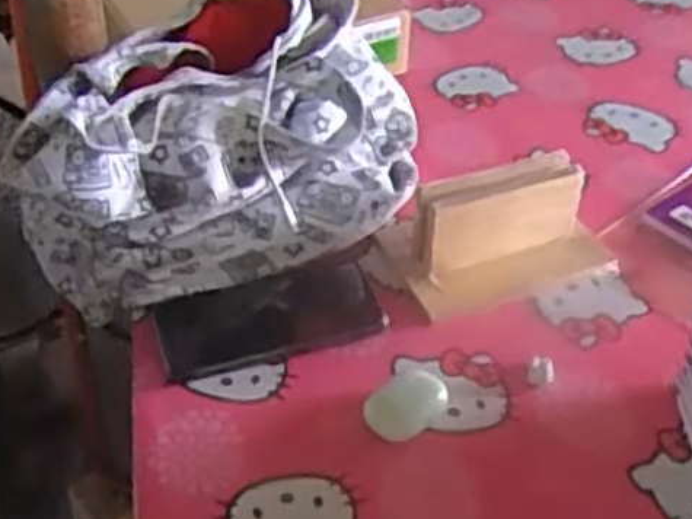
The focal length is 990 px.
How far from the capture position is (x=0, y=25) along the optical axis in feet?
4.844

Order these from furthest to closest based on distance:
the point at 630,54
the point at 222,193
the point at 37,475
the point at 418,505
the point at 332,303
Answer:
1. the point at 37,475
2. the point at 630,54
3. the point at 332,303
4. the point at 222,193
5. the point at 418,505

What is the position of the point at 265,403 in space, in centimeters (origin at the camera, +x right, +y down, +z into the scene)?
(-5.5, 9.8, 67.9)

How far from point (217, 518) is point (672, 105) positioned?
0.632 m

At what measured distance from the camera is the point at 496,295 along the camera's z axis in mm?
753

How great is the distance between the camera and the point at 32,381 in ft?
5.274

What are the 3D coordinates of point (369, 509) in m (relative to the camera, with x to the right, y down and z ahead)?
(0.014, 0.154, 0.613)

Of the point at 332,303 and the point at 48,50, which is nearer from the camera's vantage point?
the point at 48,50

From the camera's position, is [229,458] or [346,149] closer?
[229,458]

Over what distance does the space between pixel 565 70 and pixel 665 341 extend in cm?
38.4

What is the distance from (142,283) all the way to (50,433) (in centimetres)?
93.6

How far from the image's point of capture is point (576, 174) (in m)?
0.761

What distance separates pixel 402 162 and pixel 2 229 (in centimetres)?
70.1

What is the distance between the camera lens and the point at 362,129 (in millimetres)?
780

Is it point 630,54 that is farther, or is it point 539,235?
point 630,54

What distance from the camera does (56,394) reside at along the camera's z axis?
63.03 inches

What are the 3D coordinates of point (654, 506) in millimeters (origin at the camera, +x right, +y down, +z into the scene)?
(188, 150, 618)

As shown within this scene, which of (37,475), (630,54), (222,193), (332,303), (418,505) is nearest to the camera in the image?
(418,505)

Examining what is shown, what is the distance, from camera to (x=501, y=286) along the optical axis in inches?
29.73

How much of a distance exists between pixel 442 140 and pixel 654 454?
15.03 inches

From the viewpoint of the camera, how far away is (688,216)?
82.9 centimetres

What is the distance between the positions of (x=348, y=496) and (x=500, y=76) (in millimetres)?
522

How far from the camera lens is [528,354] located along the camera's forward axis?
70.0 centimetres
